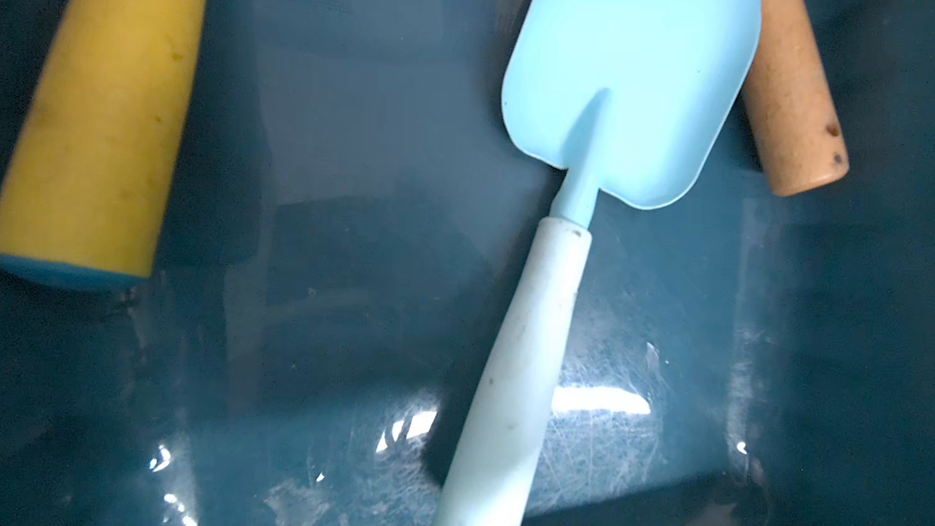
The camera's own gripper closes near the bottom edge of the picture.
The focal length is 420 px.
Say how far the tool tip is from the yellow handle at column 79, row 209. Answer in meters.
0.106
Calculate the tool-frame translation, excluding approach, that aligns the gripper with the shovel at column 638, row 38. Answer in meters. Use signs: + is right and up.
(0.036, 0.091)
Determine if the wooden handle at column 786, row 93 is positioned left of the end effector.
no
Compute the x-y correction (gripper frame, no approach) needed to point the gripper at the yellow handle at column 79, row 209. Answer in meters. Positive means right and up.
(-0.084, 0.063)
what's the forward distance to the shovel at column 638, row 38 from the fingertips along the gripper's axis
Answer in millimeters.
82
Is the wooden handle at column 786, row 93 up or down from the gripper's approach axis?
up
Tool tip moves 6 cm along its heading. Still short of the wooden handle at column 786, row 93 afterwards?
yes
